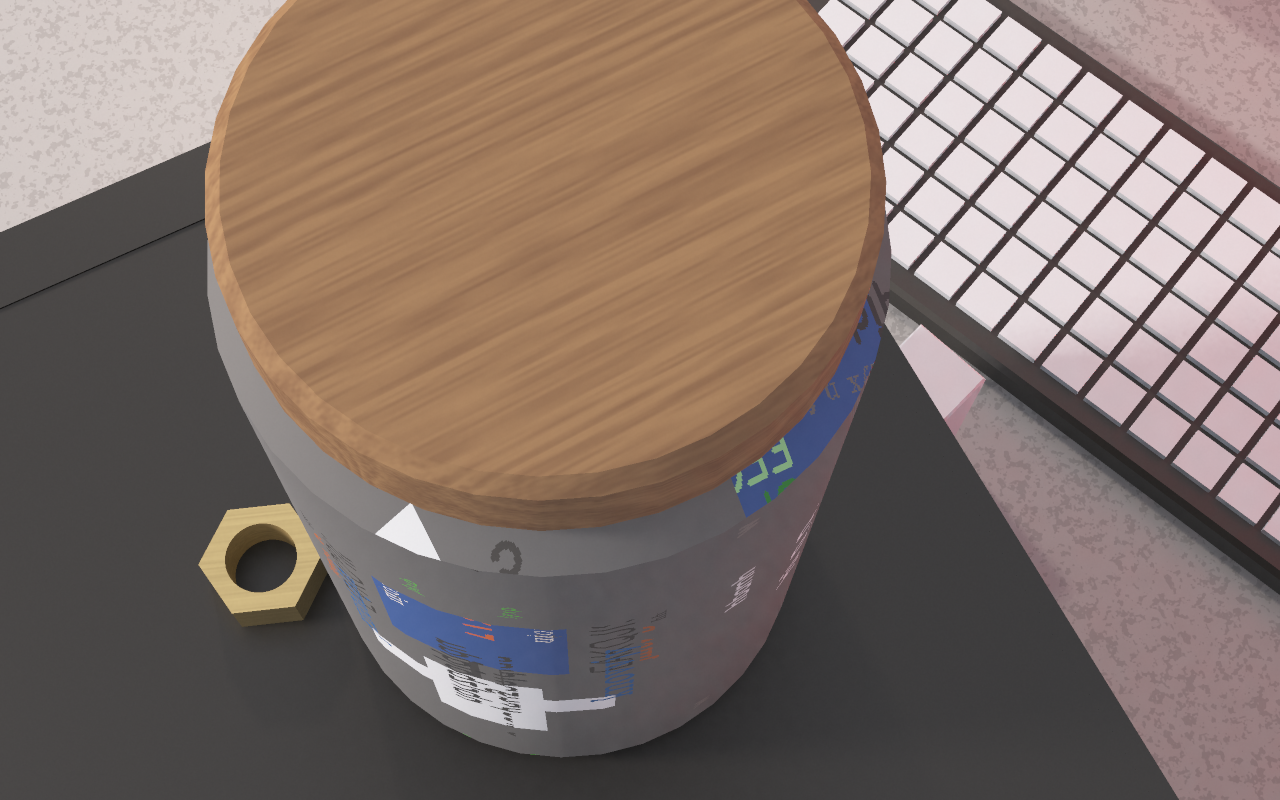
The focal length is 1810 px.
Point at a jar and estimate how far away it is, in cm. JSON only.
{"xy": [551, 333], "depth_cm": 19.4}
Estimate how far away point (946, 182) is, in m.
0.680
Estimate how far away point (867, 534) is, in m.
0.338
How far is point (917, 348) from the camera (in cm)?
60.2
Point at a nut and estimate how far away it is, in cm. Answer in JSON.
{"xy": [246, 535], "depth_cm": 32.9}
